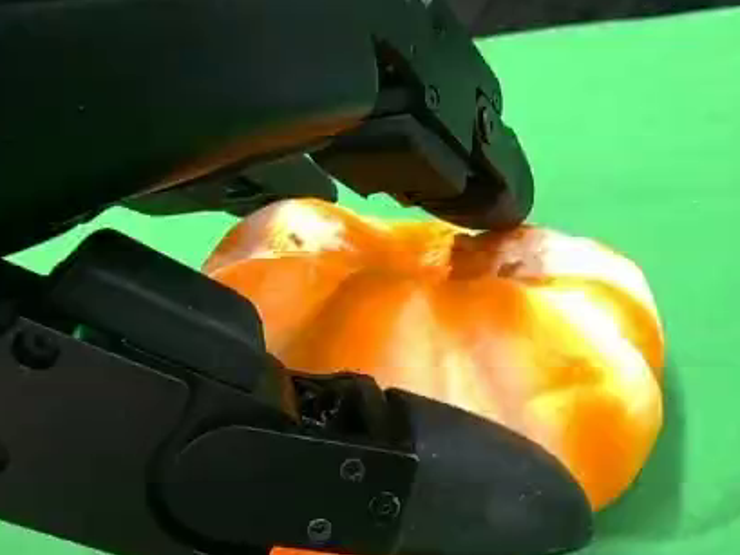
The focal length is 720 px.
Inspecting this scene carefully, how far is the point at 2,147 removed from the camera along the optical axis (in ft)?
0.192

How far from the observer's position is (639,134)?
296mm

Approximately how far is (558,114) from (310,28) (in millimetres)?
287

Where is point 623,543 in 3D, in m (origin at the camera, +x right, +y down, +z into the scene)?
(0.044, 0.047, 0.121)

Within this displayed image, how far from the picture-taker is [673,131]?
0.944ft

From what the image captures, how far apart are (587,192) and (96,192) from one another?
0.716 ft

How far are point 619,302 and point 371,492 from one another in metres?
0.071

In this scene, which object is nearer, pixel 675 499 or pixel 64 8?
pixel 64 8

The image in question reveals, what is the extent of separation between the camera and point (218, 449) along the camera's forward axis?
0.081 meters

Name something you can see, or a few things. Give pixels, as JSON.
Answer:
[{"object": "bread", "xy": [483, 371]}]

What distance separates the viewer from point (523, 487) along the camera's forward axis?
3.74 inches

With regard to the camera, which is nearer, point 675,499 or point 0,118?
point 0,118

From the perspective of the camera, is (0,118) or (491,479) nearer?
(0,118)

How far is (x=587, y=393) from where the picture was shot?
0.392 feet

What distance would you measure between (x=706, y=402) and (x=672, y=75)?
25.8 centimetres

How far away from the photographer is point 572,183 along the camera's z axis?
0.874 feet

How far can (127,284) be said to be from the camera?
8.4 centimetres

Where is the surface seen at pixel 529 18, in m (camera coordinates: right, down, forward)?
(0.200, -0.326, 0.903)
